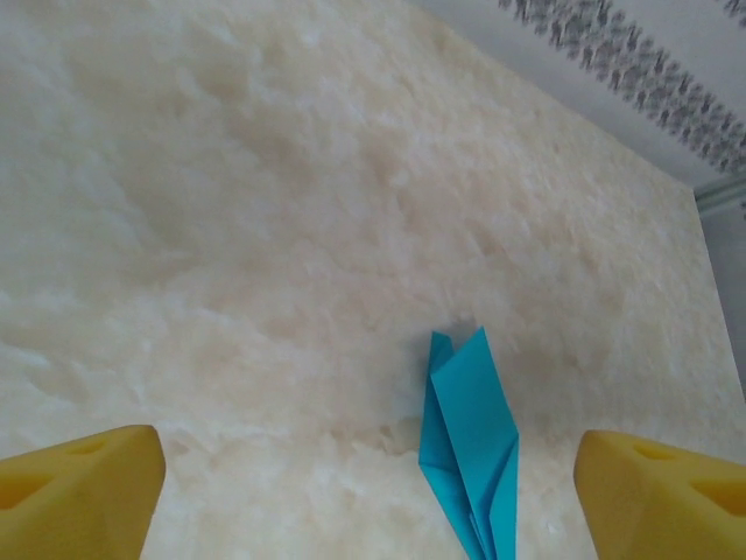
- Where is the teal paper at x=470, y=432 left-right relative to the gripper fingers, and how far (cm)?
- right by 7.0 cm
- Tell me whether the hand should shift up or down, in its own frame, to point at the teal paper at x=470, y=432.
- down
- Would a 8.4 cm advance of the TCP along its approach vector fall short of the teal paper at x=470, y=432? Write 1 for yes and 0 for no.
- 1
